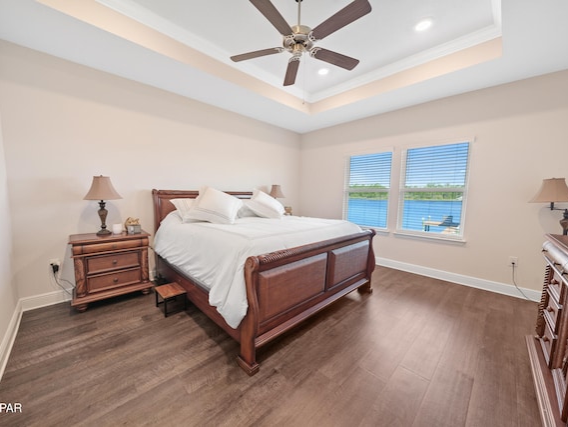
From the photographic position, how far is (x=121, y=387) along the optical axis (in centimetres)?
140

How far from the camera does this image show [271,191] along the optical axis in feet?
14.8

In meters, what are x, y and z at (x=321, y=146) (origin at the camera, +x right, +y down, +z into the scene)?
(0.77, -1.43, 4.91)

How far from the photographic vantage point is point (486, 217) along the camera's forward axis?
128 inches

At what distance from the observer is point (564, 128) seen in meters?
2.75

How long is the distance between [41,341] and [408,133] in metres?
5.07

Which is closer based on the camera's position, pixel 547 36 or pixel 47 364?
pixel 47 364

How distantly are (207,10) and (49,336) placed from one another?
10.8 feet

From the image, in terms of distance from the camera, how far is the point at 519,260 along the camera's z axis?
10.0 ft

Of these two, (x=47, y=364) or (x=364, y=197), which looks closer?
(x=47, y=364)

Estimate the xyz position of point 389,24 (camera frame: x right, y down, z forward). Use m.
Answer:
(1.06, -1.93, 2.39)

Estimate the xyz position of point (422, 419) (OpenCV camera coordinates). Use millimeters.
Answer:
(782, 1175, 1351)

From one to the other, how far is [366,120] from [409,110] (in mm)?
688

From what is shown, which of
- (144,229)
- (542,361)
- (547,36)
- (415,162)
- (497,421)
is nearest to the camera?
(497,421)

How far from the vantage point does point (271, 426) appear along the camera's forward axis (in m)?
1.24

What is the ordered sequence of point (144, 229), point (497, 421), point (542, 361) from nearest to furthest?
point (497, 421), point (542, 361), point (144, 229)

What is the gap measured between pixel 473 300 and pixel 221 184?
383 centimetres

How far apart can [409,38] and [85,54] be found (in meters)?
3.51

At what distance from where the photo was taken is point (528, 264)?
300 centimetres

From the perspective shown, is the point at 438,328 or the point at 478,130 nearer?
the point at 438,328

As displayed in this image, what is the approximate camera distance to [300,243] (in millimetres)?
2071

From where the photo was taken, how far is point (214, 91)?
122 inches

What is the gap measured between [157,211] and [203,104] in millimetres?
1810
